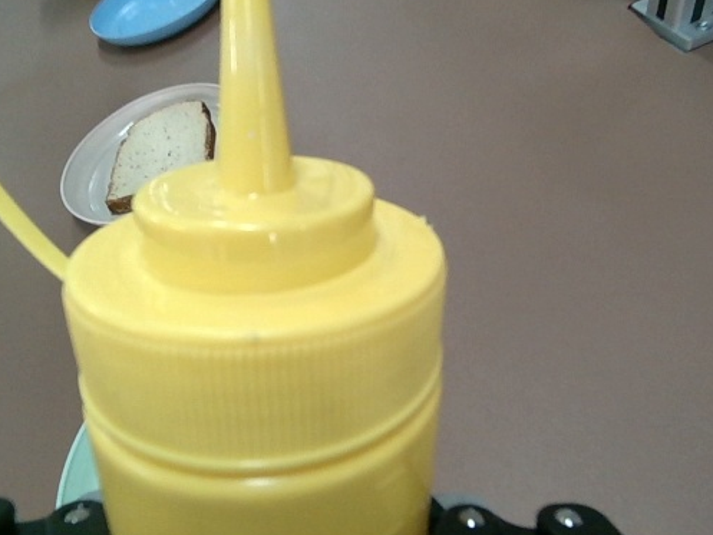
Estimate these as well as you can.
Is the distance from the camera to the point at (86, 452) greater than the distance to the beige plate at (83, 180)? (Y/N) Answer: N
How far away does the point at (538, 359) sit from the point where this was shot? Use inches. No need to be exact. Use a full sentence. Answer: In this image, the depth of the point at (538, 359) is roughly 14 in.
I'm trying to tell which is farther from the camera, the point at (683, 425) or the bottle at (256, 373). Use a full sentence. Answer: Of the point at (683, 425) and the bottle at (256, 373), the one sitting further away is the point at (683, 425).
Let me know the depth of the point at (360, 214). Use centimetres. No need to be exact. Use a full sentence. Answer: The distance from the camera to the point at (360, 214) is 8 cm.
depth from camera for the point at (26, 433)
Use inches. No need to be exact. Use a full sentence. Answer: Along the camera's viewing axis, the point at (26, 433) is 15 in out.
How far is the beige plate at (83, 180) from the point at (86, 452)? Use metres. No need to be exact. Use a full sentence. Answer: From the beige plate at (83, 180) to the point at (86, 452) it is 0.30 m.
